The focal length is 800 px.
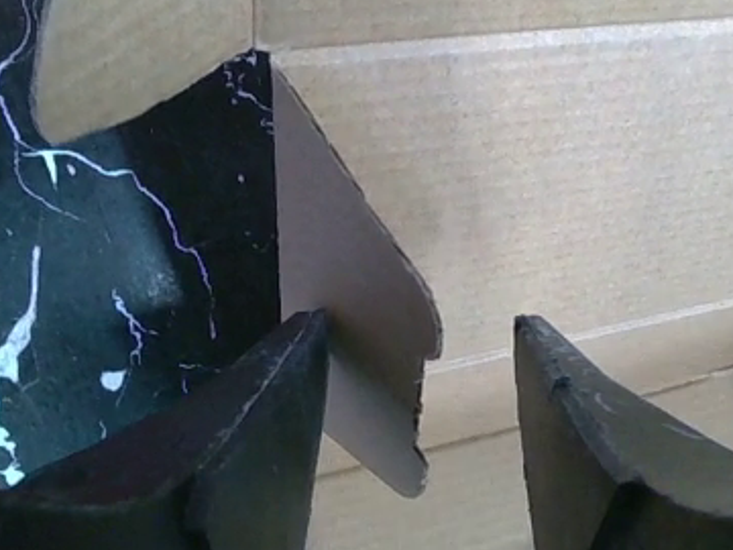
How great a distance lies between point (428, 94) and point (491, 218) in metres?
0.04

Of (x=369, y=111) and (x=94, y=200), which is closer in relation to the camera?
(x=369, y=111)

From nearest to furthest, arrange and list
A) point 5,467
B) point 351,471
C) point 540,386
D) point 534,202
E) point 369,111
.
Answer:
point 540,386 → point 369,111 → point 534,202 → point 5,467 → point 351,471

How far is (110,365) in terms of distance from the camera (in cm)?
21.3

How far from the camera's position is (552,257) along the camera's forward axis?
18.1 cm

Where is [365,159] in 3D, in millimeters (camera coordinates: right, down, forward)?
(0, -20, 140)

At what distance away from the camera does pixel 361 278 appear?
13.1 cm

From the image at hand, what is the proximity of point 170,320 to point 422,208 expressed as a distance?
0.09 metres

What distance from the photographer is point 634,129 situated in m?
0.15

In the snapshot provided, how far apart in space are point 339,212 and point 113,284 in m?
0.11

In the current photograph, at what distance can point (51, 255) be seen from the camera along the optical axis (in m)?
0.21

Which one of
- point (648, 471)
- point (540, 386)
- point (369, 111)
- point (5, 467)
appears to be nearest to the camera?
point (648, 471)

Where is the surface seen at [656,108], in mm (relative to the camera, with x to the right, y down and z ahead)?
(58, -33, 152)

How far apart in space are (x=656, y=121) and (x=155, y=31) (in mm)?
99

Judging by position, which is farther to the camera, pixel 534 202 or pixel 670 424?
pixel 534 202

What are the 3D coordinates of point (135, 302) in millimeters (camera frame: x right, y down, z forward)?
(-61, 7, 215)

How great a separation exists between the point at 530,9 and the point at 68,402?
0.15 metres

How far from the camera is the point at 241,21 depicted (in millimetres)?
112

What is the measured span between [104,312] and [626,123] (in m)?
0.14

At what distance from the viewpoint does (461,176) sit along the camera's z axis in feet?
0.50

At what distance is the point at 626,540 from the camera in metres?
0.06

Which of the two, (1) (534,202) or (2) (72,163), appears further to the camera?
(2) (72,163)

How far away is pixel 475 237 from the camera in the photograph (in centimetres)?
16.7
